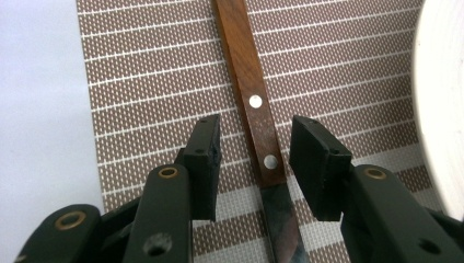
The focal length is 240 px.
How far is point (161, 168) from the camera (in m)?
0.07
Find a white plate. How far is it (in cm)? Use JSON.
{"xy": [439, 44], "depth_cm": 9.3}
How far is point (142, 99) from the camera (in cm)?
11.3
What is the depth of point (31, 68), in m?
0.11
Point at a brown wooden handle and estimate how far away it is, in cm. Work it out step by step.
Pixel: (241, 53)
Edges: (234, 95), (265, 87)
Span in pixels = √((265 - 234)² + (95 - 87)²) = 32 px
True span ≈ 1.5 cm
Depth = focal length × true span / span in pixels = 240 × 1.5 / 32 = 11.2 cm
